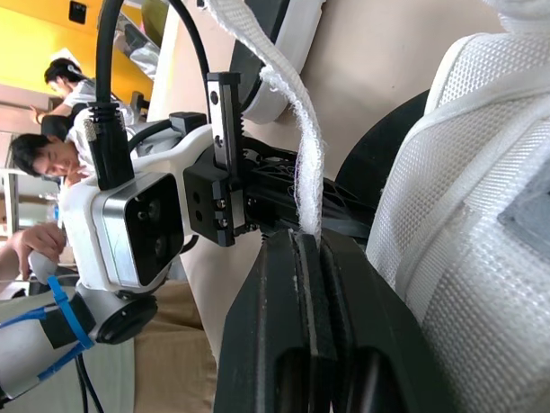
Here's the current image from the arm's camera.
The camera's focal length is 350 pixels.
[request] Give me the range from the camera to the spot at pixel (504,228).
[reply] 6.7 centimetres
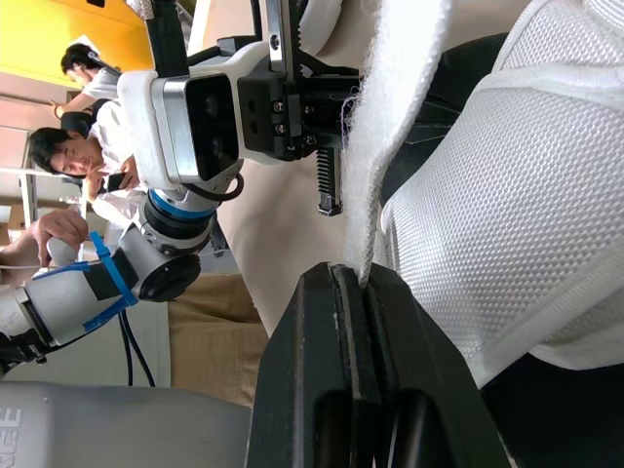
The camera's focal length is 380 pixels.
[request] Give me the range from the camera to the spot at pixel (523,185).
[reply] 10.3 centimetres
